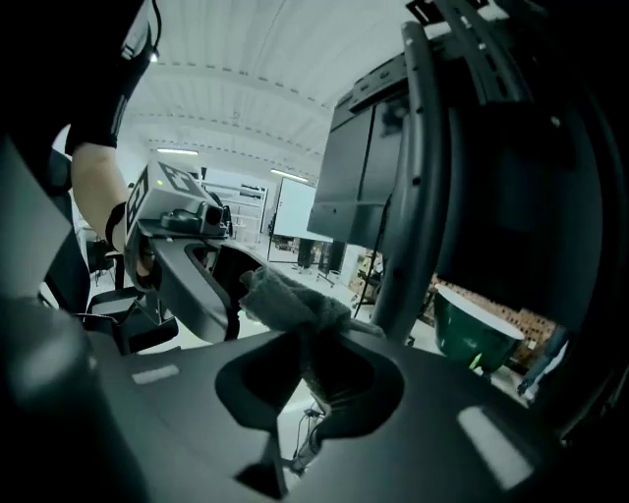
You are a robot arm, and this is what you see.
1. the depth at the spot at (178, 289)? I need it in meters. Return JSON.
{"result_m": 0.067}
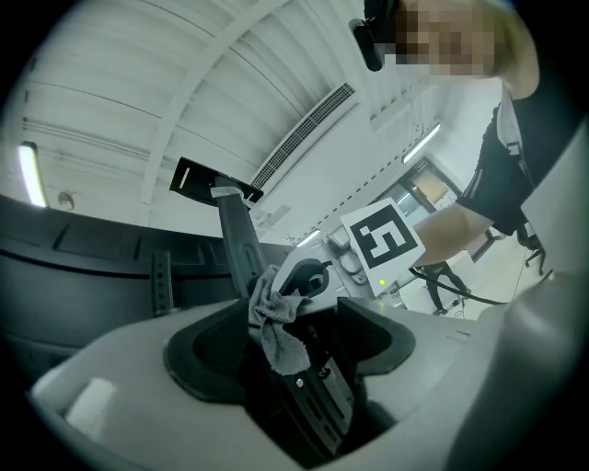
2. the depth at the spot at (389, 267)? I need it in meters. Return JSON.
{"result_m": 0.116}
